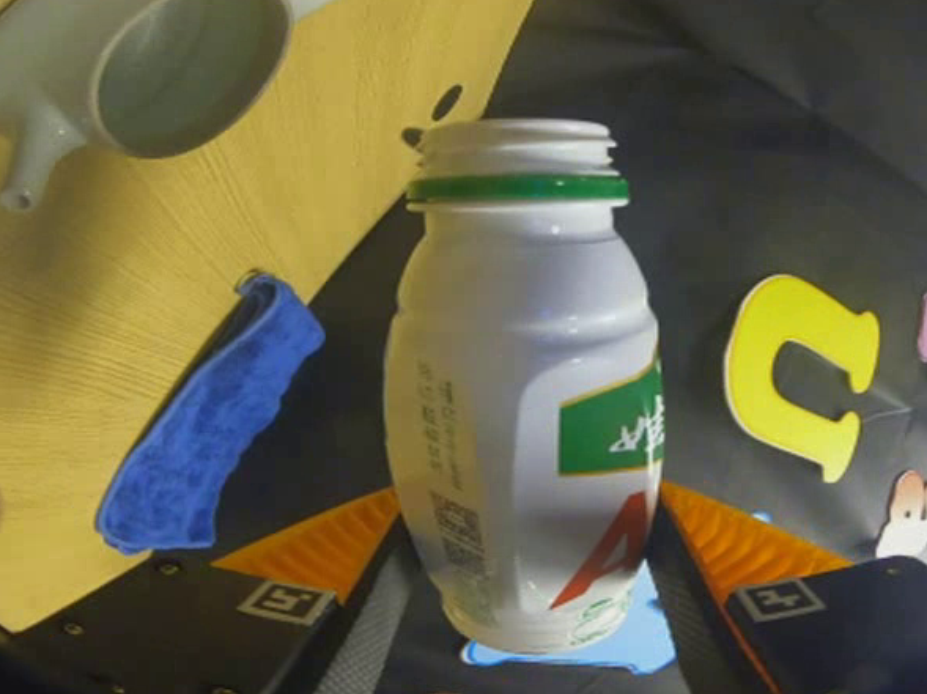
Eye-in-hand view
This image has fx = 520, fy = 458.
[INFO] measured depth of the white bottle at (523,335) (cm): 8.2
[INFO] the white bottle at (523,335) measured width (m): 0.052
